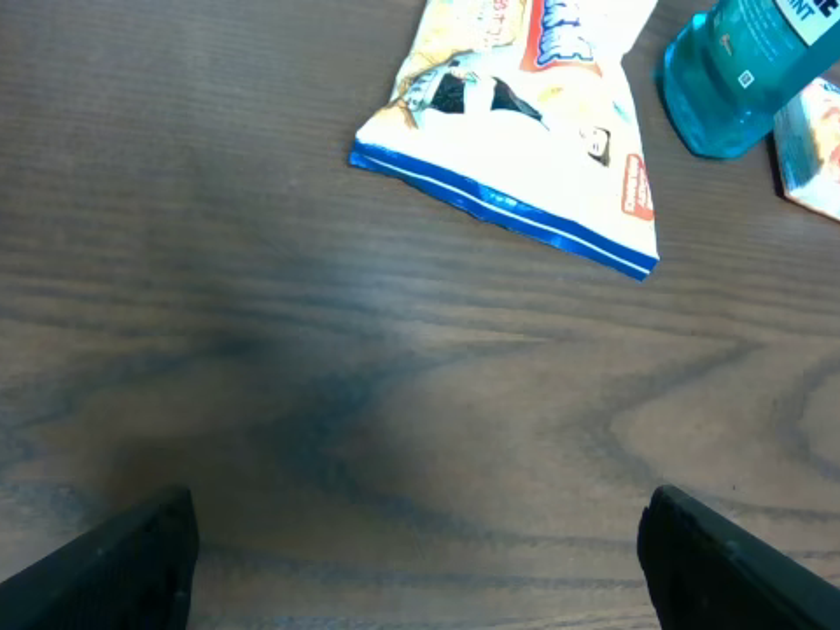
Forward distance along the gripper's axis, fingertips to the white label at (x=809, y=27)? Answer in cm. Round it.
20
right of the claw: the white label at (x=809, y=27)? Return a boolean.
true
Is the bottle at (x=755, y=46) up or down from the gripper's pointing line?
up
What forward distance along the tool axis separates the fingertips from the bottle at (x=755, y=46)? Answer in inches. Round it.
8
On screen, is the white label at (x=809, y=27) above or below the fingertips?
above
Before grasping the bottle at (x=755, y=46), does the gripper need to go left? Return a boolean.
false
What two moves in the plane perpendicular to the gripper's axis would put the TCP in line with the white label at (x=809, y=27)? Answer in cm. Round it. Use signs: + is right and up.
(17, 8)
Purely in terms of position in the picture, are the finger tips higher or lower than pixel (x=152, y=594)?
higher
